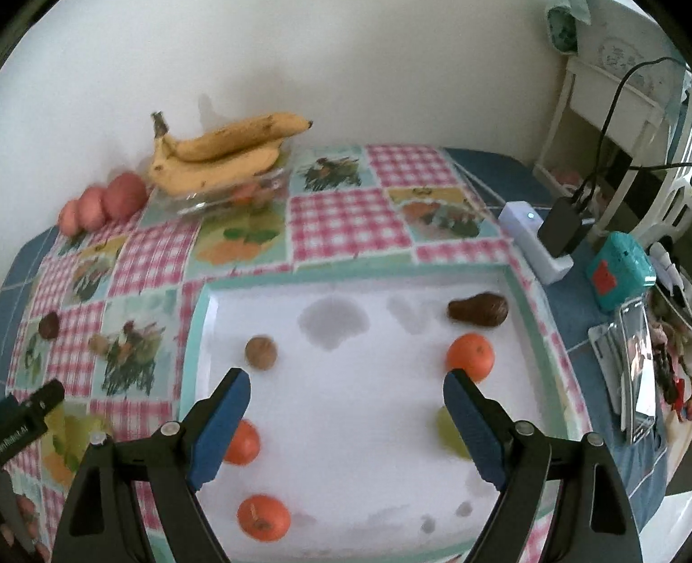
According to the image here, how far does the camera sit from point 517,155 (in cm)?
45.8

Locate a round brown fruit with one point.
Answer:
[261,353]

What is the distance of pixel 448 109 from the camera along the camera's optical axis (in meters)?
0.39

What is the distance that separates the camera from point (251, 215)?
319 millimetres

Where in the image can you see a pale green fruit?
(450, 427)

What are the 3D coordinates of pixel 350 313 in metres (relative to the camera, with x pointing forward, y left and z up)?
(0.238, -0.004, -0.027)

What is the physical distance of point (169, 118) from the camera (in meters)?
0.32

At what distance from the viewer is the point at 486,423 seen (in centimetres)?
6.9

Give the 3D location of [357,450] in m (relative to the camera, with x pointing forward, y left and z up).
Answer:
(0.173, -0.009, -0.121)

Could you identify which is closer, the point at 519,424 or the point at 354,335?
the point at 519,424

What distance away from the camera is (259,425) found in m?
0.18

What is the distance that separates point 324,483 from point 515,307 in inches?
8.88

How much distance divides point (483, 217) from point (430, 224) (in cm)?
8.6

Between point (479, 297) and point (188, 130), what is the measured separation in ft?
1.54

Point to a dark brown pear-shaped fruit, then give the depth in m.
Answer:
(478,308), 0.214 m

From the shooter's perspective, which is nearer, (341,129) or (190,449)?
(190,449)

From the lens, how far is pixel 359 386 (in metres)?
0.20

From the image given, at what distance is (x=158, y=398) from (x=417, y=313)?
0.25m

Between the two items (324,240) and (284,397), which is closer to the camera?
(284,397)

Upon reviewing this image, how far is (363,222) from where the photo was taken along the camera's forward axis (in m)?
0.30
